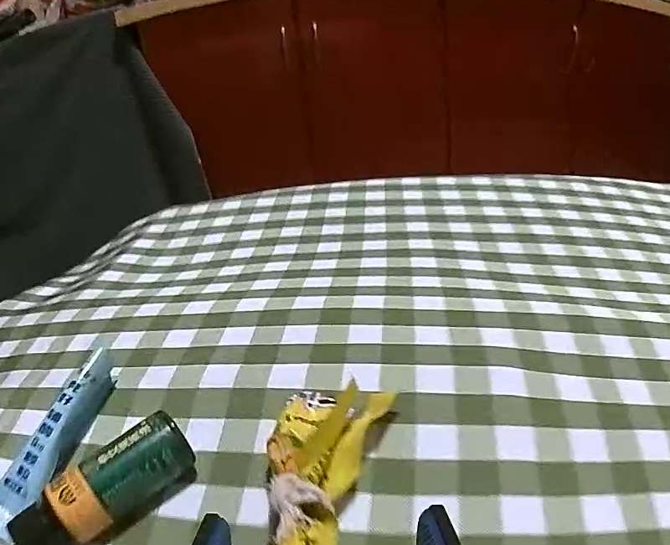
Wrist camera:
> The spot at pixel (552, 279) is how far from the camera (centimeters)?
approx. 27.4 cm
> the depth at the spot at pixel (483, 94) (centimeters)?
approx. 121.4 cm
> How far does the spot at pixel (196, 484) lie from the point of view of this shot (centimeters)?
approx. 16.2 cm
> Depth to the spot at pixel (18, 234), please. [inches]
approx. 45.9 in
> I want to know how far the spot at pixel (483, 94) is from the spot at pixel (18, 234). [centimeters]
approx. 122.2 cm
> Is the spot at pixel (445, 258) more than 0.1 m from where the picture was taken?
yes
